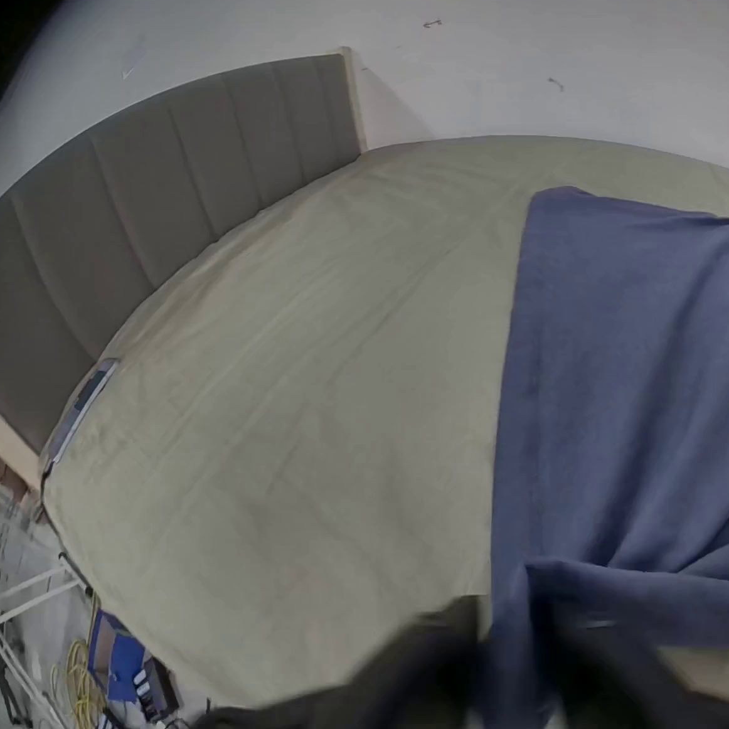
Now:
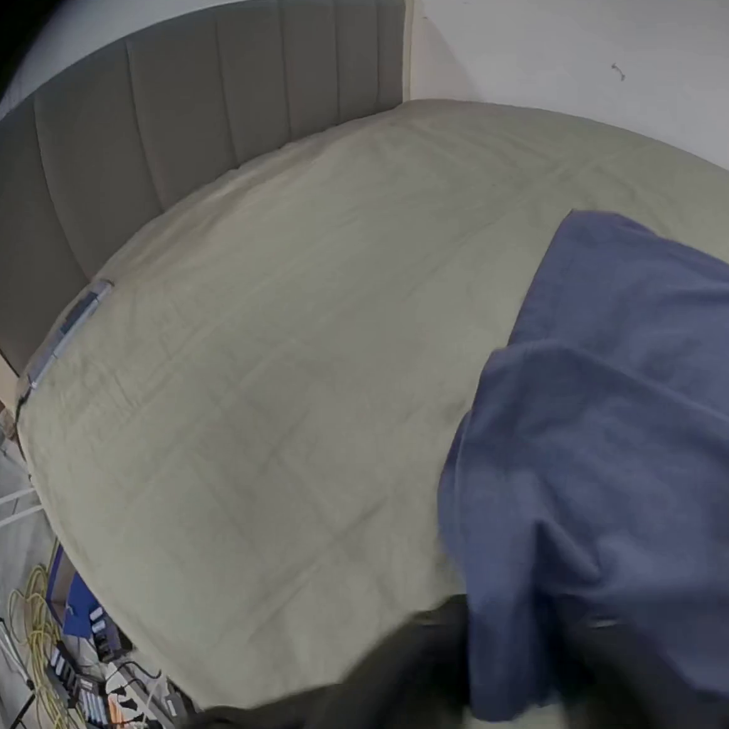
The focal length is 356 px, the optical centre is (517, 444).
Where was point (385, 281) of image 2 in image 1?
[363, 316]
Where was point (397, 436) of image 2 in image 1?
[387, 444]
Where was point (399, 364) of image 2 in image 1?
[384, 382]
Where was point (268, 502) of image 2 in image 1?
[278, 519]
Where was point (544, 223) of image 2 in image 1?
[503, 238]
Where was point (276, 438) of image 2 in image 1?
[281, 464]
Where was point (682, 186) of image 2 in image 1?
[635, 179]
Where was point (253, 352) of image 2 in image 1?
[253, 396]
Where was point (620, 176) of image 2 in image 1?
[573, 182]
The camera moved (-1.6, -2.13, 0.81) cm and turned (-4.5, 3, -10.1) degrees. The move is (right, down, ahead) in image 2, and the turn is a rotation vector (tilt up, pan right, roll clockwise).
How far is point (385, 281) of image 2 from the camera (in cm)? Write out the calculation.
Same point in image 1: (363, 316)
Lens distortion: too large to triangulate
Depth ~ 20.6 cm
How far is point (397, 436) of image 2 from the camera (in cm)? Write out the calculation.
Same point in image 1: (387, 444)
Lens distortion: small
Without the rotation = (387, 444) rotated by (4.5, -3, 10.1) degrees = (369, 391)
Shift in y = 391 - 436 = -45 px
Pixels from centre = 391 - 444 = -53 px
Depth = (focal length * move down - pixels from centre * move ahead) / shift = (356 * (-2.13) - (-53) * 0.81) / (-45) = (-758.28 - (-42.93)) / (-45) = -715.35 / (-45) = 15.9 cm
